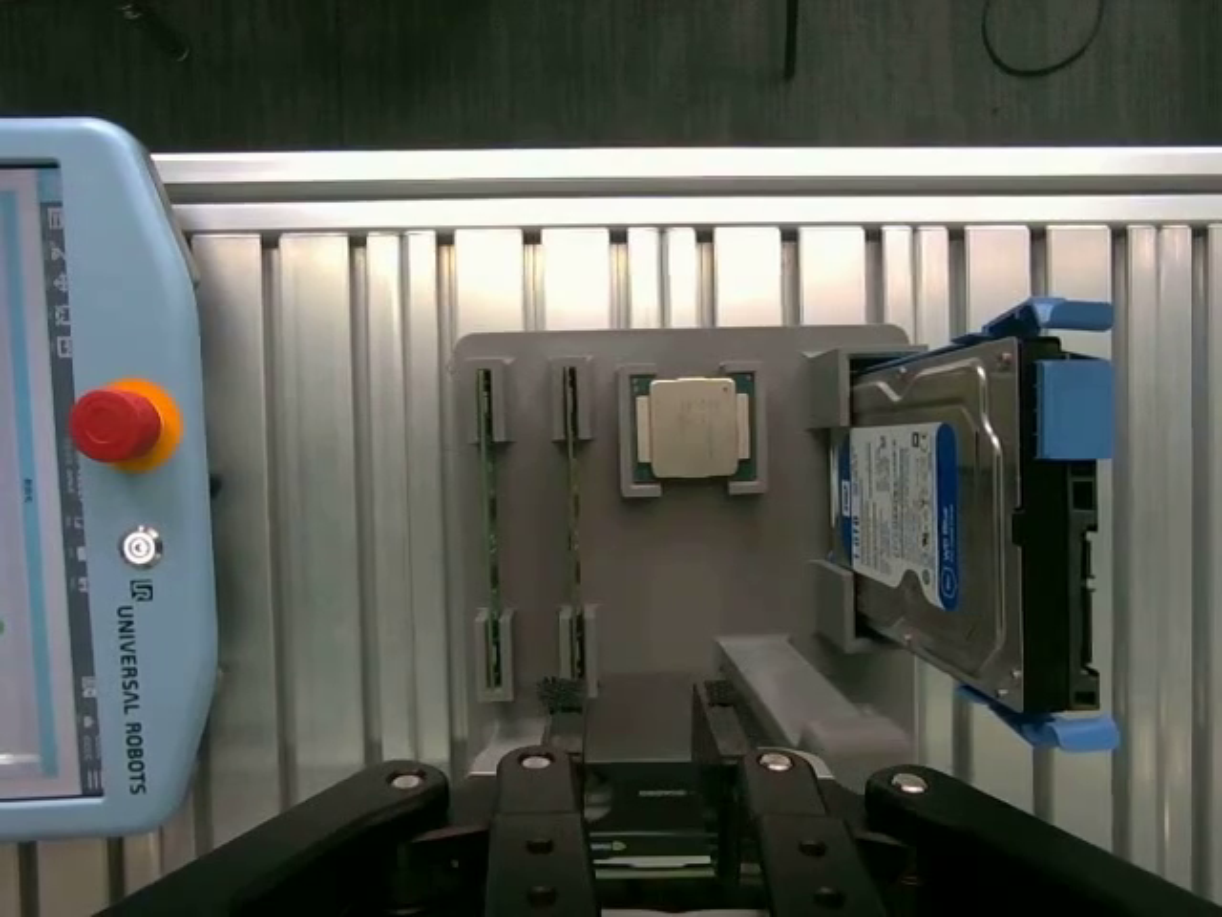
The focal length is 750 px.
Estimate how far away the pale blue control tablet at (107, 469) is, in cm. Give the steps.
Physical size ≈ 29.0 cm
Endpoints: (107, 125), (107, 833)
Apparent size = 833 - 125 = 708 px
Depth = focal length × physical size / apparent size = 750 × 29.0 / 708 = 30.7 cm
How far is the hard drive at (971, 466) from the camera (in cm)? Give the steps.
Physical size ≈ 10.3 cm
Endpoints: (971, 339), (971, 686)
Apparent size = 686 - 339 = 347 px
Depth = focal length × physical size / apparent size = 750 × 10.3 / 347 = 22.3 cm
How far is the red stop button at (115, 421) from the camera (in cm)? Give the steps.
Physical size ≈ 2.7 cm
Endpoints: (115, 390), (115, 461)
Apparent size = 461 - 390 = 71 px
Depth = focal length × physical size / apparent size = 750 × 2.7 / 71 = 28.5 cm
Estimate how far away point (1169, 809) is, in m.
0.363
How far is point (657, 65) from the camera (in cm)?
119.3
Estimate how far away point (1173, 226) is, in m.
0.359
